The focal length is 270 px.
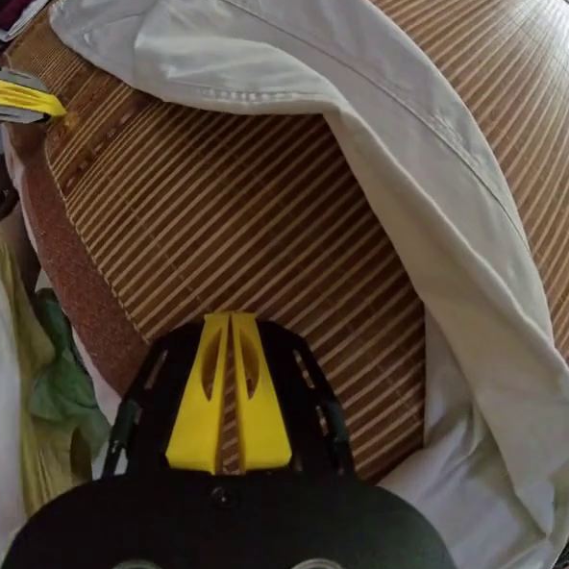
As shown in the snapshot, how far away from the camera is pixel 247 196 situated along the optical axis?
18.1 cm

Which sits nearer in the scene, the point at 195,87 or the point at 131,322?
the point at 195,87

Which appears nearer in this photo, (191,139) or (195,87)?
(195,87)

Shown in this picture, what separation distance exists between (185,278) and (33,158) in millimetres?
283

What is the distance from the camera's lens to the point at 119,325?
18.8 centimetres

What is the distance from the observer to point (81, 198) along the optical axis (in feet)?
0.652

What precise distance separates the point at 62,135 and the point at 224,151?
0.709 feet

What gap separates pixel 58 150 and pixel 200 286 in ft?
0.803

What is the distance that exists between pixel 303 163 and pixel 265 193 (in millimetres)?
34

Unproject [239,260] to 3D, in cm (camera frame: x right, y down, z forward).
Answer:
(-3.0, -1.6, 18.1)

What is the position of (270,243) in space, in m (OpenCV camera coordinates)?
(-0.009, -0.027, 0.179)

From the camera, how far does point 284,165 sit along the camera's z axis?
0.179 m

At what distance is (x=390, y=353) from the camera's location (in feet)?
0.551

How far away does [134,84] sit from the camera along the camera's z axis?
0.187m

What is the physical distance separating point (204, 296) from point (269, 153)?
11.3 centimetres

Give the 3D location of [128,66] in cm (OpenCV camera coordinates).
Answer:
(-14.5, -22.4, 18.7)

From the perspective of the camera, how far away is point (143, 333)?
18.6 cm

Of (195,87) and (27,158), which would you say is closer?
(195,87)

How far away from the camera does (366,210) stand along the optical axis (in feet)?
0.566

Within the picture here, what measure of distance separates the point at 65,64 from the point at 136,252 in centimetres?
34.4

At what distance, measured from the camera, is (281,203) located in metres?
0.179
